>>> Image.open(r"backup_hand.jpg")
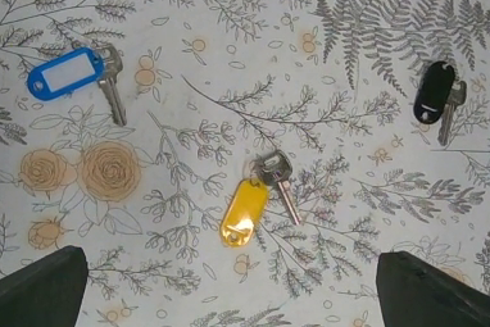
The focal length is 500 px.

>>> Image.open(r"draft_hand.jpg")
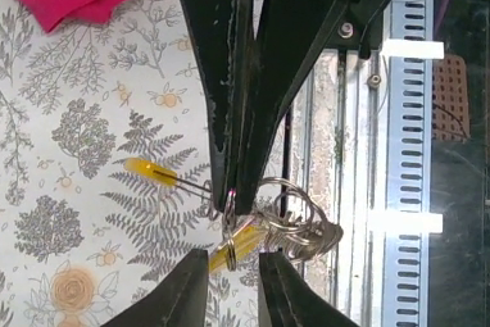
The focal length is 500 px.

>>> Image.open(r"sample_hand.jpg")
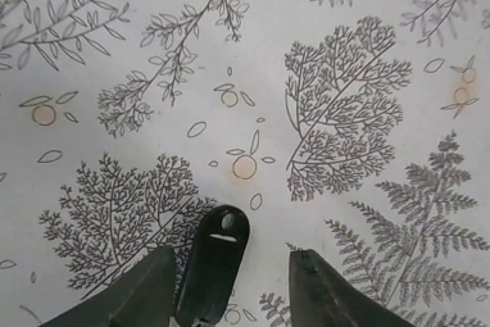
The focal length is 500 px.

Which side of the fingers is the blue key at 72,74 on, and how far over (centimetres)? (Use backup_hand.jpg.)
10.1 centimeters to the left.
